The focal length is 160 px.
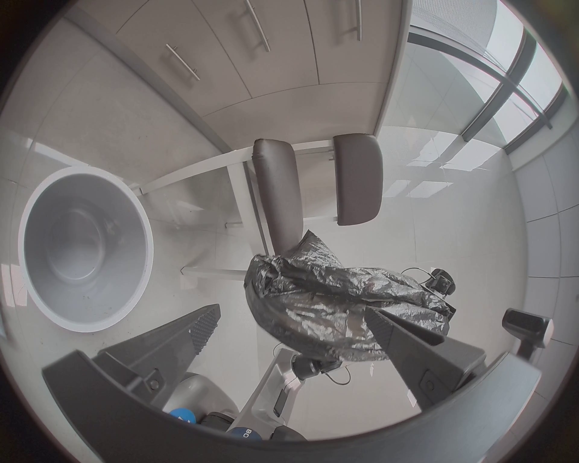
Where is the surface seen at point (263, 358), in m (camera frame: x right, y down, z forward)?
(-0.211, 1.039, 1.048)

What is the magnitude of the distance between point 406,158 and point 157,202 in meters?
1.58

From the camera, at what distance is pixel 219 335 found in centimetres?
69.9

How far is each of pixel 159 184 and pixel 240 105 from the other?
0.38 m

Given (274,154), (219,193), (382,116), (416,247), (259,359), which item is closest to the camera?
(274,154)

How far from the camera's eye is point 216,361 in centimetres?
63.1

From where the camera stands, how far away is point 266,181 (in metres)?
0.28

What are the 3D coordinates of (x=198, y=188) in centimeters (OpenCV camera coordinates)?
(-41.3, -19.6, 63.5)

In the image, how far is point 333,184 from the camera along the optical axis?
1.08 m

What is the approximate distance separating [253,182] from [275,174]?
0.06 m

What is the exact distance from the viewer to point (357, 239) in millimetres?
1024

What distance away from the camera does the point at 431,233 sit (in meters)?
0.89

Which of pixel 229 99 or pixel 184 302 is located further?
pixel 184 302

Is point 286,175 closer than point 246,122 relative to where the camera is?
Yes

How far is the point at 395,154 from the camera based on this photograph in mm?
1019

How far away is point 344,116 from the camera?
49.3 centimetres

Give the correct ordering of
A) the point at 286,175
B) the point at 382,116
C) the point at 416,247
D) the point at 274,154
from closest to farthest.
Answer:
1. the point at 274,154
2. the point at 286,175
3. the point at 382,116
4. the point at 416,247

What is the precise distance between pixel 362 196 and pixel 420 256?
0.75m

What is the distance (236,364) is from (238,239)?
0.83 metres

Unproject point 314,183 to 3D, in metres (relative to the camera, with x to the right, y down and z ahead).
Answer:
(0.184, -0.349, 1.083)

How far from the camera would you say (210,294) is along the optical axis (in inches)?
26.97

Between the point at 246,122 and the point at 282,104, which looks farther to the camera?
the point at 246,122

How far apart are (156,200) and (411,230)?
142.4 centimetres
